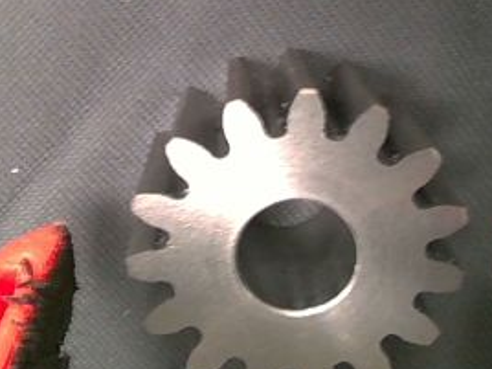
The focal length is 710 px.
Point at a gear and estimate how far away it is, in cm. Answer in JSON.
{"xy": [313, 151], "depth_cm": 8.4}
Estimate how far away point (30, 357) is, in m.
0.076
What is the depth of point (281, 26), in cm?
10.5
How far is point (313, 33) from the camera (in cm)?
10.5
